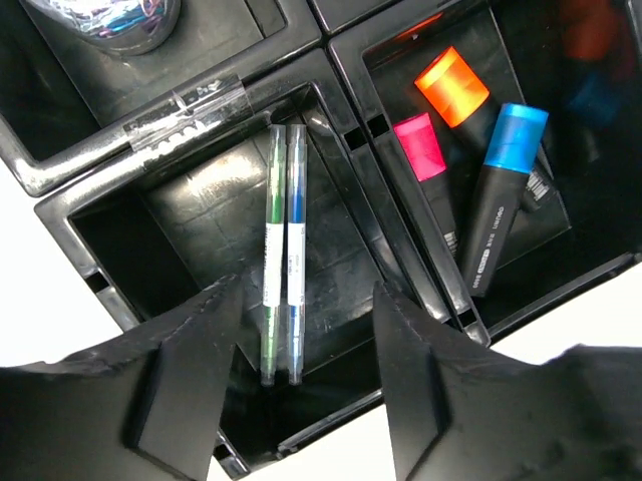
A string stretched from the blue pen at [295, 251] to the point at [233, 367] would measure seven centimetres.
A string stretched from the point at [287, 254] to the point at [307, 273] would measure two centimetres.
A string stretched from the green pen at [272, 261] to the point at [46, 45] would measure sixteen centimetres.
A string stretched from the point at [193, 130] to the point at [115, 45] would measure eight centimetres.
Between the point at [115, 45] and the green pen at [272, 261], the one more in the foreground is the point at [115, 45].
The picture puts the blue pen at [295, 251] at a depth of twenty-two centimetres.
Along the camera's viewing axis, the point at [307, 273] is twenty-three centimetres out.
Of the two, the point at [423, 246] and the point at [287, 254], the farther is the point at [287, 254].
